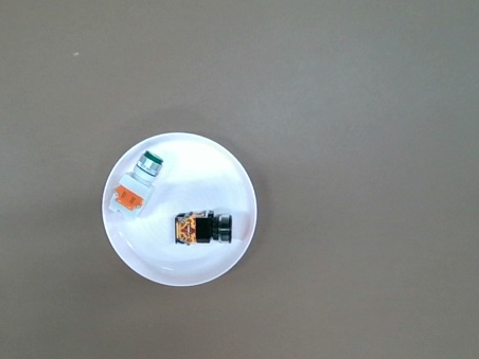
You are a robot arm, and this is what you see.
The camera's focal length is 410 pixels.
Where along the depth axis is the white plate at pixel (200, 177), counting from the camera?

497 mm.

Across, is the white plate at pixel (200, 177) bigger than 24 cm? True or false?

False.

